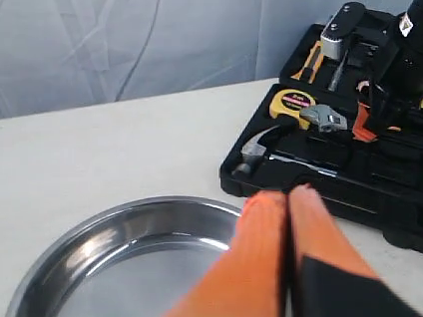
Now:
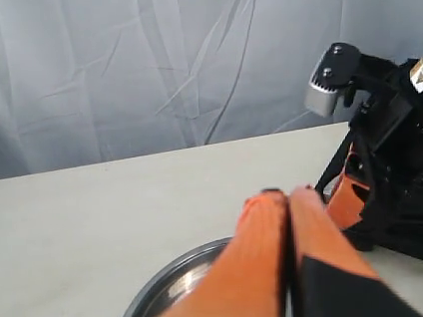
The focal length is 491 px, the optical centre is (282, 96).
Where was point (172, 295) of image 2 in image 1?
[70, 266]
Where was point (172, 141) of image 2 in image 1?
[78, 95]
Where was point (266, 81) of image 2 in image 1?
[184, 33]
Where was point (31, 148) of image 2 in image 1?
out of view
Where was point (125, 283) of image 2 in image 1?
[20, 252]
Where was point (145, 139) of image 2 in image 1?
[46, 93]
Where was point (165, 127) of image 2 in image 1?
[69, 80]
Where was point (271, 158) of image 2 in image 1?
[188, 116]
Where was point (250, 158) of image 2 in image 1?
[165, 116]
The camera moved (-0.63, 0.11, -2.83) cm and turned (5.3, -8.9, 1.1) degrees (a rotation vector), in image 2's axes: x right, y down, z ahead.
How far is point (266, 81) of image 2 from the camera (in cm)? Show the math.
In image 1: (184, 33)
Lens distortion: small
Corrected for the turn = (184, 33) rotated by (-5.3, 8.9, -1.1) degrees = (261, 81)
Parallax in x = 261 - 266 = -5 px, too small to triangulate
Depth by eye ~ 84.9 cm
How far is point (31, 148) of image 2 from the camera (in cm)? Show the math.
In image 1: out of view, so can't triangulate
Depth by eye ~ 74.8 cm
